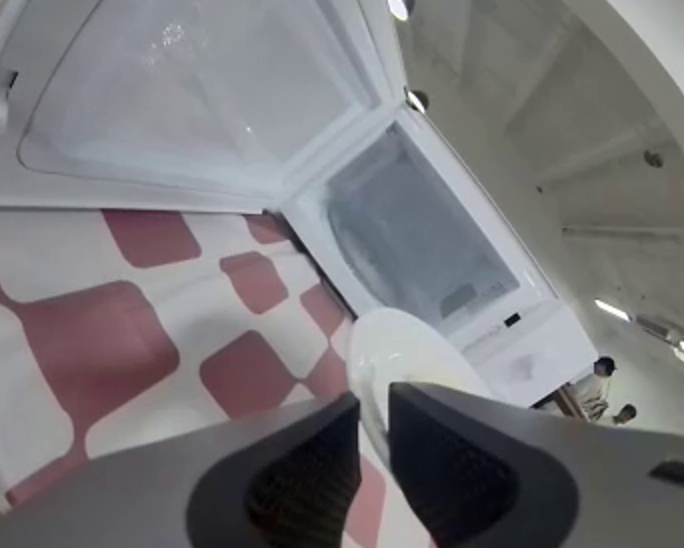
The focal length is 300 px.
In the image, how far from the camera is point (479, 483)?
0.212 ft

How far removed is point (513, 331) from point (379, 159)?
416mm

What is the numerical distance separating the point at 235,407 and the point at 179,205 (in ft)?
0.57

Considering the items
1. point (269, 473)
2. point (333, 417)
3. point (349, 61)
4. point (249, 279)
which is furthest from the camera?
point (249, 279)

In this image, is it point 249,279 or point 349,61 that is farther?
point 249,279

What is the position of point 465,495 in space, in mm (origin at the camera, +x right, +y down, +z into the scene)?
(32, 61, 70)

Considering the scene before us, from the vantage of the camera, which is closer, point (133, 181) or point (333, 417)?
point (333, 417)

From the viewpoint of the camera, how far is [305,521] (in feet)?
0.25

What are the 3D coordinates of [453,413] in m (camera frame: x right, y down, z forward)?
(0.031, 0.040, 0.080)

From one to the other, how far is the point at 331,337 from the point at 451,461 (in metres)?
0.30

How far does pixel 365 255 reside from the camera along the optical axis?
550mm

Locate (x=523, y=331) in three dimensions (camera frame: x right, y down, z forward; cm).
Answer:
(22.4, 7.6, 34.1)

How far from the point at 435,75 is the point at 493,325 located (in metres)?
4.08

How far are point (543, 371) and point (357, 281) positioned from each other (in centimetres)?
26.8

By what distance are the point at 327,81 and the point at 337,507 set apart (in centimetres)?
30.0

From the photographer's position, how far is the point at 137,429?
0.14 m

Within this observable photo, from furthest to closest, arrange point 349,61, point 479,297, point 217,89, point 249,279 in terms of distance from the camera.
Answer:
point 479,297 → point 249,279 → point 349,61 → point 217,89

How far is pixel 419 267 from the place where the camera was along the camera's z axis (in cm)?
62.4

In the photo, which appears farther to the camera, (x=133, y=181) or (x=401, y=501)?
(x=401, y=501)

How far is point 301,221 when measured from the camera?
0.41 m

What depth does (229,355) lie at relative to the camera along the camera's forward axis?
22.2cm

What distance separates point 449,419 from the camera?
0.259 feet

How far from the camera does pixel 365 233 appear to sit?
2.076 feet
